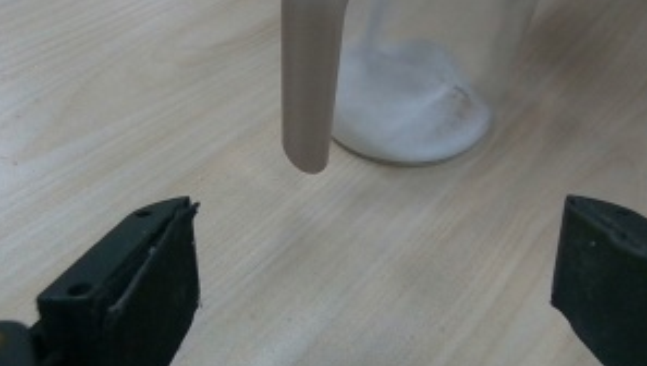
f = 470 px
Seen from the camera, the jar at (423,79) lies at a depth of 6 inches.
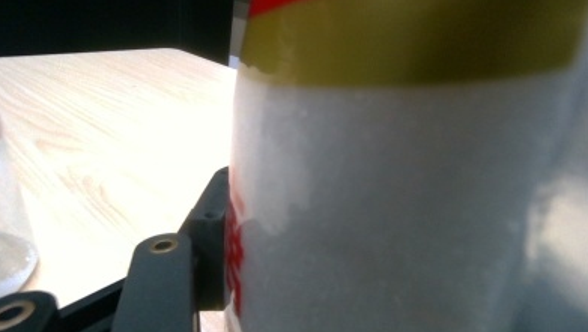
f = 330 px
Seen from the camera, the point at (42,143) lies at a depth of 11 inches.
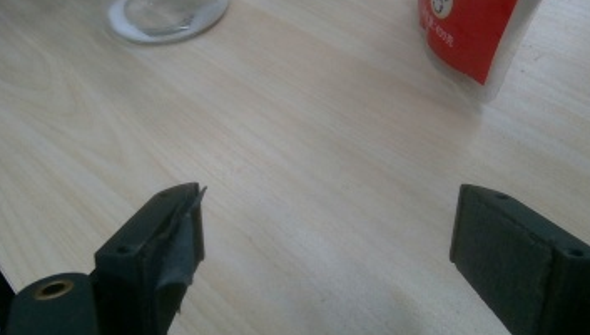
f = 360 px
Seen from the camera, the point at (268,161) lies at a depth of 7 inches.
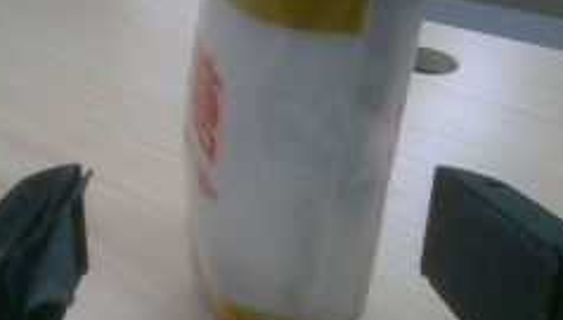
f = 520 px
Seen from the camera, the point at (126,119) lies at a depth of 12 inches.
